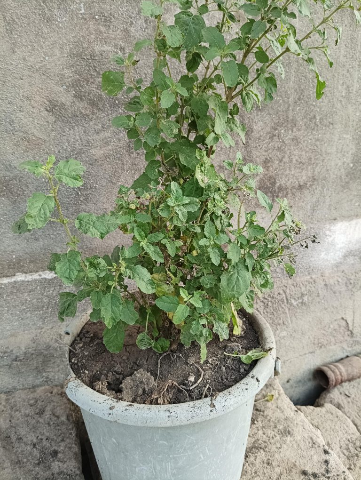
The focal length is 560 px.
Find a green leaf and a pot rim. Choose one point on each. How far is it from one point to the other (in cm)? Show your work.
Green leaf: pixel (99, 223), depth ≈ 67.4 cm
Pot rim: pixel (186, 408), depth ≈ 71.9 cm
Gap across the image ≈ 25.9 cm
Depth gap = 71.9 - 67.4 = 4.5 cm
Straight-line distance = √(gap across the image² + depth gap²) = √(25.9² + 4.5²) = 26.3 cm
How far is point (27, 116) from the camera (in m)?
0.883
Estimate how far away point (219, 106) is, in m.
0.707
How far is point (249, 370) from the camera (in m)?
0.797
